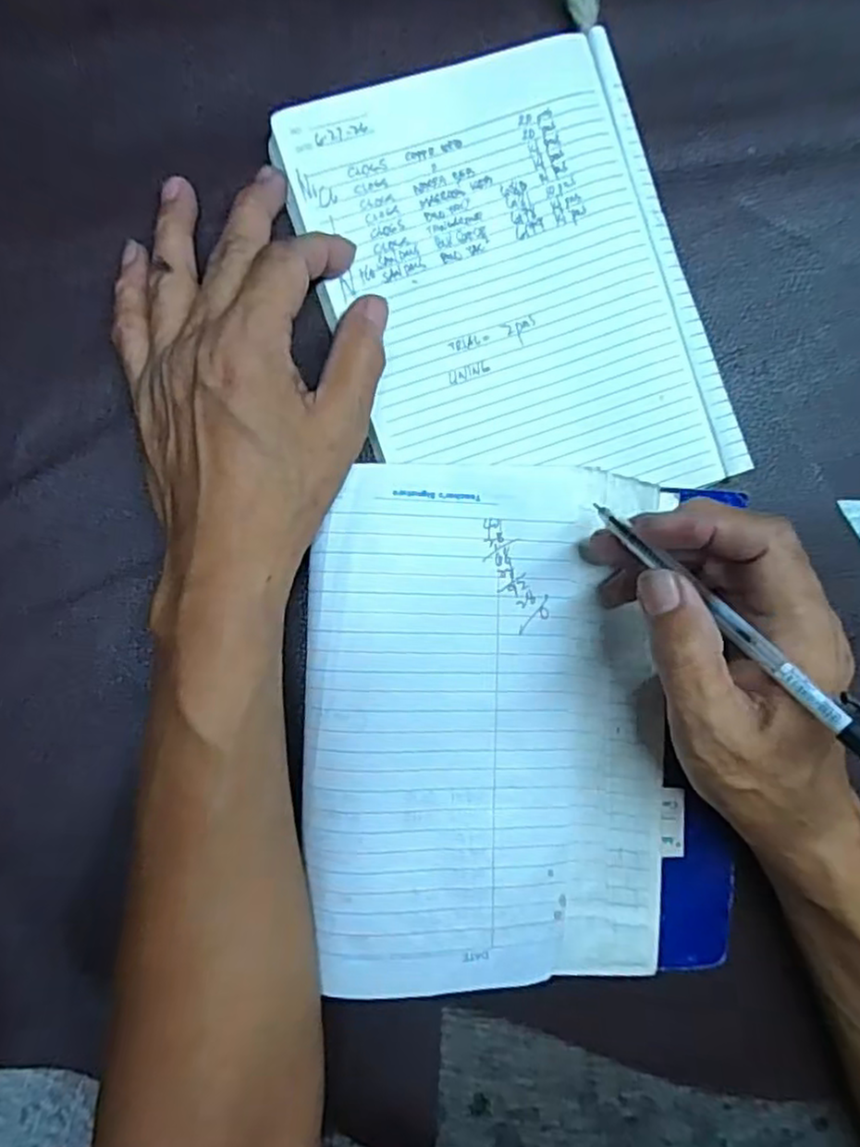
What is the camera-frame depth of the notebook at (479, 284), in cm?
29.5
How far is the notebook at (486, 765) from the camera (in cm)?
28.9
